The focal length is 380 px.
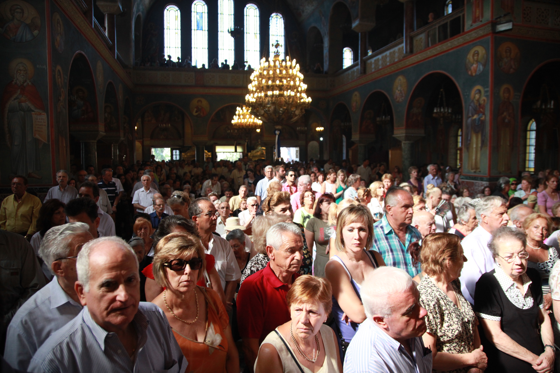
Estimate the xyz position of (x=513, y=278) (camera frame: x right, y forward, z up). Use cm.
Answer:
(163, 264, -64)

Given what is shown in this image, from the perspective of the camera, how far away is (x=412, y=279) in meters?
2.65

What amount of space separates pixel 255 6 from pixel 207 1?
2.94 metres

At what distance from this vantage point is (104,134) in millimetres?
12109

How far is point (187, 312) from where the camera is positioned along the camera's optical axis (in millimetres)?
2156

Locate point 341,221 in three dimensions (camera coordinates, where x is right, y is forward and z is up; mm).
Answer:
(458, 2811, -260)

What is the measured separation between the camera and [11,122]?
6898 millimetres

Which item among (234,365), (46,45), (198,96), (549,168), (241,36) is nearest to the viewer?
(234,365)

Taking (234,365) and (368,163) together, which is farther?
(368,163)

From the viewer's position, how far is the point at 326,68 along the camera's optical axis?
20391 millimetres

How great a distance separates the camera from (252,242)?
372 centimetres

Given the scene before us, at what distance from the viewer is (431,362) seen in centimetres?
196

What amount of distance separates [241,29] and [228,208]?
18.9 m

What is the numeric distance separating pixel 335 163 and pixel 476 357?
705 inches

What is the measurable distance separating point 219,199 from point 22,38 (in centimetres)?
469

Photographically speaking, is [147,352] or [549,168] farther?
[549,168]

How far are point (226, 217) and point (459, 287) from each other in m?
3.44

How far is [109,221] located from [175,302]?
9.12 ft

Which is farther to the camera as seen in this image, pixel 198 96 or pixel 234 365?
pixel 198 96

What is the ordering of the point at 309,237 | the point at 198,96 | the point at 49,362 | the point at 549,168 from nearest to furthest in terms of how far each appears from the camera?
the point at 49,362
the point at 309,237
the point at 549,168
the point at 198,96

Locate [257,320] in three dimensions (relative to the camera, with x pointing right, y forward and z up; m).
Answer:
(-0.14, 2.33, -0.83)

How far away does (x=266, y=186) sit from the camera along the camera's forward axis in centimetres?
816

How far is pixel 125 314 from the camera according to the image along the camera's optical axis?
1549 millimetres
